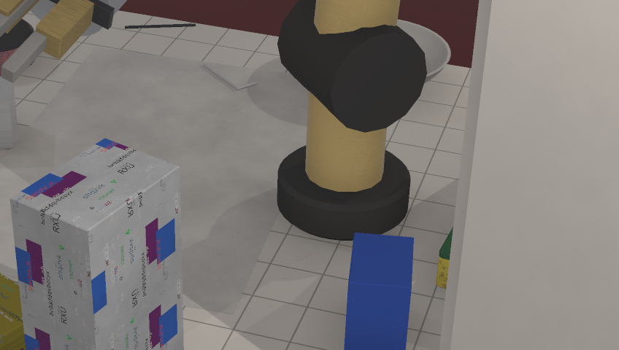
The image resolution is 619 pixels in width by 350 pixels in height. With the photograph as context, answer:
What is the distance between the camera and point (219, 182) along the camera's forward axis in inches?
44.27

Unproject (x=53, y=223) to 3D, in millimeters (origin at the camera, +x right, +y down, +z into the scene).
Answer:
(-155, 29, 777)

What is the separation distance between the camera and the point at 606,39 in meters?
0.641

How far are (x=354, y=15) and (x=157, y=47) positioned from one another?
42.0 cm

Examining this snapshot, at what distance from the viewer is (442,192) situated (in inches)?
44.23

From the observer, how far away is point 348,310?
2.989 ft

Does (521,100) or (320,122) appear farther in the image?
(320,122)

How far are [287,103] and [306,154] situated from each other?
0.188m

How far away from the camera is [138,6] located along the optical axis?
3.040 meters

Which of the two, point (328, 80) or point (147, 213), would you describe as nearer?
point (147, 213)

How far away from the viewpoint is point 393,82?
996 mm

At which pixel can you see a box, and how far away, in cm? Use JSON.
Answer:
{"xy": [379, 292], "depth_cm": 90.0}

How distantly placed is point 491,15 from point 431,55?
0.647 meters

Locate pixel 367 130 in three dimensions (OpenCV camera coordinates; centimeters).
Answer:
(4.6, -3.5, 100.9)

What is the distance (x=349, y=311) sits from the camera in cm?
91.1

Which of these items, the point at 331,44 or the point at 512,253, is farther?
the point at 331,44

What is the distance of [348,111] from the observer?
0.990m

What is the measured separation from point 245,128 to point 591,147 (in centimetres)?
57.2
